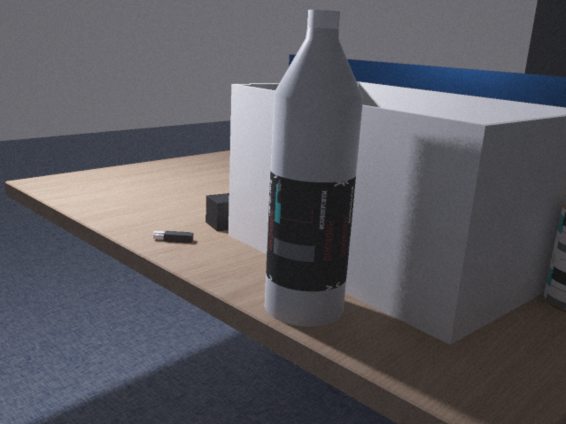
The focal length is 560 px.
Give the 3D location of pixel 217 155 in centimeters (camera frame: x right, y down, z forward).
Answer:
(-16.0, -13.9, 136.1)

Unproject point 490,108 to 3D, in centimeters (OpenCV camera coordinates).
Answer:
(28.1, -14.0, 75.3)

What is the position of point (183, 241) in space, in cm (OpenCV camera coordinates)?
(-14.0, 4.1, 78.7)

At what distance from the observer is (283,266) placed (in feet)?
1.861

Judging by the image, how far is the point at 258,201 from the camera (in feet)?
2.488

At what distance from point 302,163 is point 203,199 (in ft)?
1.627

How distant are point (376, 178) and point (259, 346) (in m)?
1.316

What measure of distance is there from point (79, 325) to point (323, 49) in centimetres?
163.5

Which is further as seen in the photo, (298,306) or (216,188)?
(216,188)

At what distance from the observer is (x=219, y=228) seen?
0.840 m

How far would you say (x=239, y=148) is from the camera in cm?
77.1

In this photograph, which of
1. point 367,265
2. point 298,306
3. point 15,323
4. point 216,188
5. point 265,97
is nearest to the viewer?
point 298,306

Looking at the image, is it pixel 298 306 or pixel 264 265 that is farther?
pixel 264 265

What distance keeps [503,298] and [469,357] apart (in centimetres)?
10.8

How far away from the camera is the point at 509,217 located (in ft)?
1.872

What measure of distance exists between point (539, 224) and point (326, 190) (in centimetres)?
26.6

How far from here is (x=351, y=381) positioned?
51.1 cm

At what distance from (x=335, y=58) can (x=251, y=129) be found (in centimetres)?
24.6

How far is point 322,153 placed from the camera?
1.717 ft

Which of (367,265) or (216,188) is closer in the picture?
(367,265)

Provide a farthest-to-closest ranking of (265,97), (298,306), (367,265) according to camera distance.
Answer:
(265,97) → (367,265) → (298,306)

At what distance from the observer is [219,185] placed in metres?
1.094

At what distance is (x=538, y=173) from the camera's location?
588 millimetres
